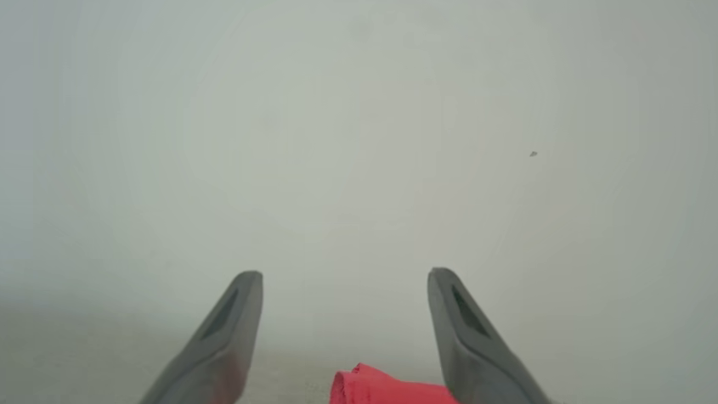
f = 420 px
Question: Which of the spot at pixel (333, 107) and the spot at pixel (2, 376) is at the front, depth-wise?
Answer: The spot at pixel (2, 376)

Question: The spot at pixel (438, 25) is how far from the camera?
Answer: 41.7cm

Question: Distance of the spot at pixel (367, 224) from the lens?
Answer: 47.0cm

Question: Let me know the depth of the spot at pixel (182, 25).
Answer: 42.4cm

